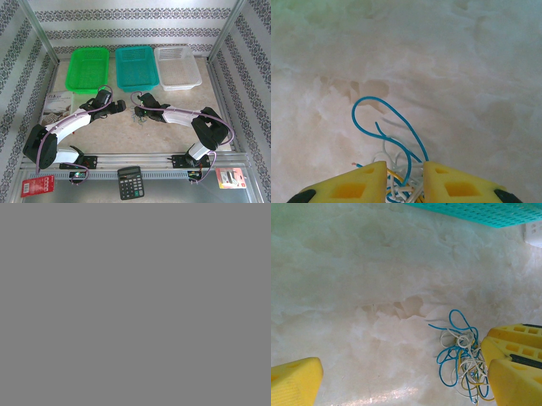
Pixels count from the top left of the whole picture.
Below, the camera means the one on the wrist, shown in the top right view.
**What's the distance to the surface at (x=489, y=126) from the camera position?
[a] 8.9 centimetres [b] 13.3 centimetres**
b

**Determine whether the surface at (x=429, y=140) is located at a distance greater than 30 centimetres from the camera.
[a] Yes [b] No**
b

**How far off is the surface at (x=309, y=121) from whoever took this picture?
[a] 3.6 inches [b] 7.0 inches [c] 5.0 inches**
b

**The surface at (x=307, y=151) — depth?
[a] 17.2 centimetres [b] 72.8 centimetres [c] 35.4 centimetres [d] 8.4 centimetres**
a

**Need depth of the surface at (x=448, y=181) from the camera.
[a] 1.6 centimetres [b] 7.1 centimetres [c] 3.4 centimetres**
b

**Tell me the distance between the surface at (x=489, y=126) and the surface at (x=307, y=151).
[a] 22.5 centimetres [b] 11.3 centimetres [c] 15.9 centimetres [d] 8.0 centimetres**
c

